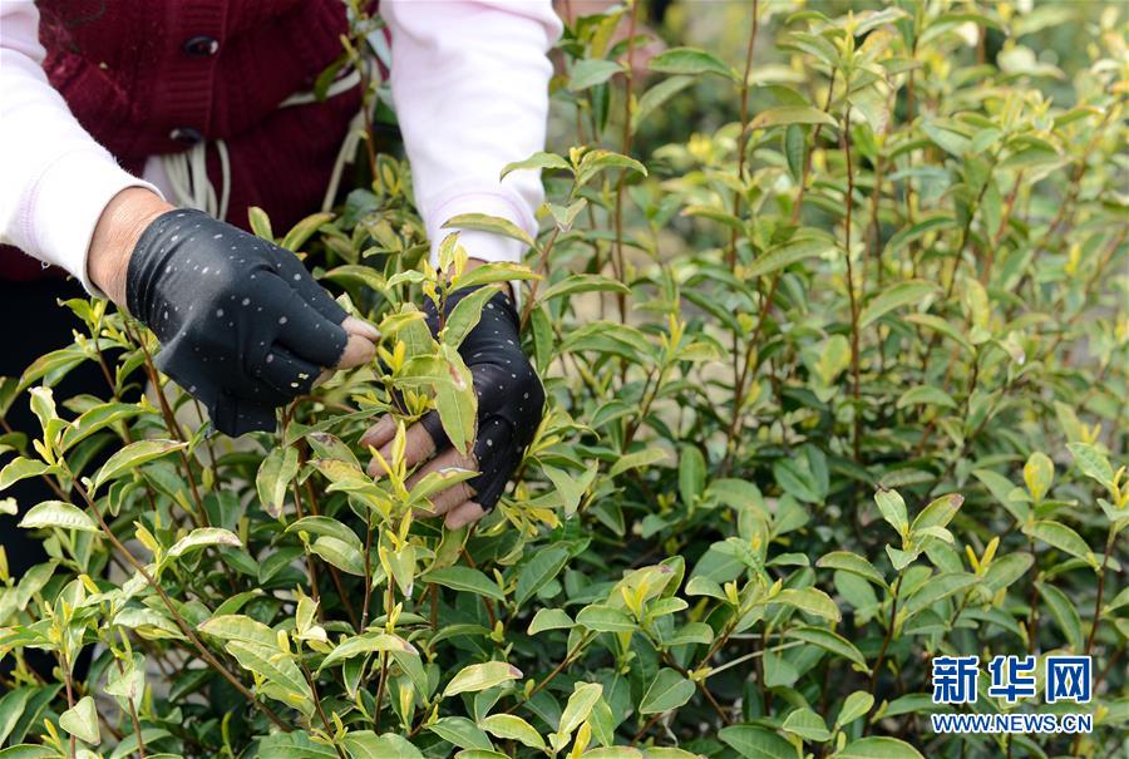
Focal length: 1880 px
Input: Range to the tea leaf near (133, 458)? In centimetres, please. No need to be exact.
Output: The depth is 106 centimetres.
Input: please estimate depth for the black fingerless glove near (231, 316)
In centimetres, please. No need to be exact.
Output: Maybe 104 centimetres.
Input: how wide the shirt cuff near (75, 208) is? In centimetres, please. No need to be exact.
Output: It measures about 8 centimetres.
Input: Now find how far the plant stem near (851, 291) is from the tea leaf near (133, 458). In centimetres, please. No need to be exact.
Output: About 52 centimetres, straight-line.
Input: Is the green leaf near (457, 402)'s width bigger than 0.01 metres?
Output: yes
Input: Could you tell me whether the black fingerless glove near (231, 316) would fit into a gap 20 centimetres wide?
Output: yes
